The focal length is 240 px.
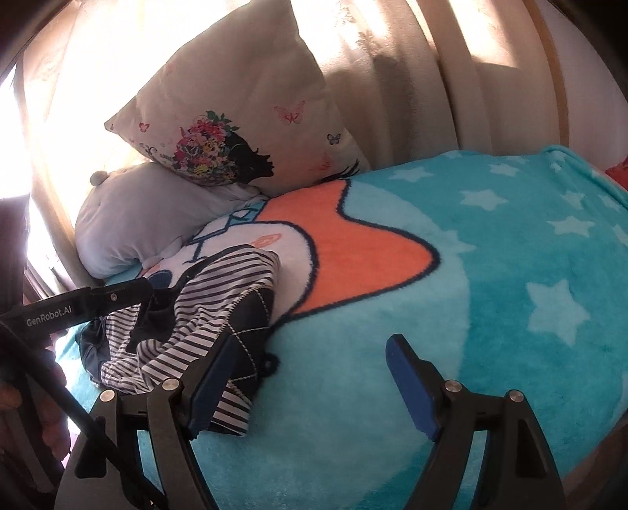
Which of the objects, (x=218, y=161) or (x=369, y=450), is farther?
(x=218, y=161)

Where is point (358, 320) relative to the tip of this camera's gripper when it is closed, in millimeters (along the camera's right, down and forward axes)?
(31, -4, 25)

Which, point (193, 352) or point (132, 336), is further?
point (132, 336)

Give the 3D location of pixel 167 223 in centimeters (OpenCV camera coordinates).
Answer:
(-25.0, -8.2, 36.2)

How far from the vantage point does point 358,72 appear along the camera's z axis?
0.28 m

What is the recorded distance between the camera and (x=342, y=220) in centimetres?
26.7

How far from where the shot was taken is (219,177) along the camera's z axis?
0.35 m

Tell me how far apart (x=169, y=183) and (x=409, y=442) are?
1.506 ft

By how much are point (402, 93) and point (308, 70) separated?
0.17 meters

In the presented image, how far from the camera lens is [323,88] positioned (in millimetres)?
254

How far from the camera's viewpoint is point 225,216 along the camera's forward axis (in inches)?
15.53

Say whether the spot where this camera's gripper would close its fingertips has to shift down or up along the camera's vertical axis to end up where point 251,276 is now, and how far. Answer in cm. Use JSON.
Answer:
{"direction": "up", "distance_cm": 3.2}

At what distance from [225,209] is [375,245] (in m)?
0.29

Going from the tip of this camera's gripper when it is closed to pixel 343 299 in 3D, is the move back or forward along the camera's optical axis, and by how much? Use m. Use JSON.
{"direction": "forward", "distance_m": 0.046}

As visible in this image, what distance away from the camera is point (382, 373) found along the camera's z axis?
12.3 centimetres

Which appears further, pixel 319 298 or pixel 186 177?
pixel 186 177

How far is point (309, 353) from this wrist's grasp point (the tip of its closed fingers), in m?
0.03

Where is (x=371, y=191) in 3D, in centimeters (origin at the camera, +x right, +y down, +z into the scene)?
(8.1, -10.4, 29.8)

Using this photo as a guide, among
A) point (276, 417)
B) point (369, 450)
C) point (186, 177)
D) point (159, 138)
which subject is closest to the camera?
point (369, 450)

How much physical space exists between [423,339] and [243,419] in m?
0.11

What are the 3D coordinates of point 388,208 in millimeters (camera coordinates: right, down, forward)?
(88, -70, 257)

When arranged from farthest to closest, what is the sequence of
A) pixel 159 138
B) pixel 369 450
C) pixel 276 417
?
pixel 159 138 → pixel 276 417 → pixel 369 450

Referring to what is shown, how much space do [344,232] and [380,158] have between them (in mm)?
218

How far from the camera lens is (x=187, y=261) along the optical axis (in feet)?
1.08

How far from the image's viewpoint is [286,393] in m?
0.13

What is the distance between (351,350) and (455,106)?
0.42 metres

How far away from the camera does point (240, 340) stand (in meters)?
0.13
